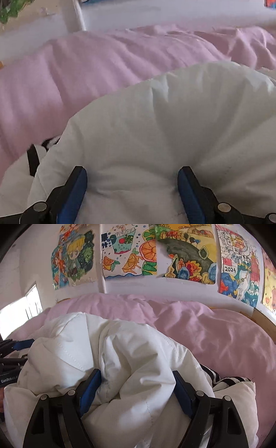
- please estimate depth for the pink quilt at pixel (100, 65)
[A] 367 millimetres
[B] 257 millimetres
- [B] 257 millimetres
- What depth would a depth sensor at the camera report for the surface at (200, 202)?
[A] 35 millimetres
[B] 147 millimetres
[C] 72 millimetres
- [C] 72 millimetres
- How far is the pink quilt at pixel (100, 65) away from the surface at (22, 15)?
[A] 887 millimetres
[B] 348 millimetres
[C] 218 millimetres
[D] 556 millimetres
- [B] 348 millimetres
